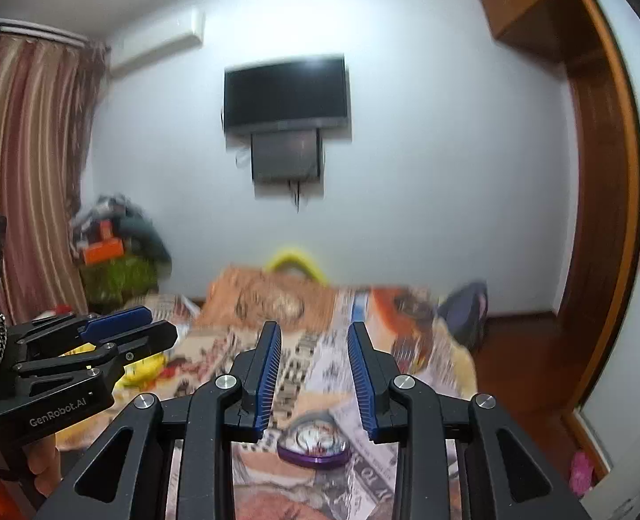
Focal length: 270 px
Input: Give me the depth of the spot at pixel (475, 265). Give it in m. Use a full sentence.
Output: The spot at pixel (475, 265) has a depth from the camera of 1.58 m.
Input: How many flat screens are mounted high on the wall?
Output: One screen
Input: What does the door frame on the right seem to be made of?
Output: It seems to be made of wood.
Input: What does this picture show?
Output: A bedroom with a patterned cover on the bed, a screen on a pale wall, striped curtains, and black gripper parts in the foreground.
Input: Which one is closer up, the spot at pixel (375, 64) or the spot at pixel (220, 299)? Use a full sentence.
Output: Of the spot at pixel (375, 64) and the spot at pixel (220, 299), the shallower in depth is the spot at pixel (220, 299).
Input: i need the depth for the bed cover at (274, 300)
Give it in m. Use a full sentence.
Output: The camera is separated from the bed cover at (274, 300) by 0.84 m.
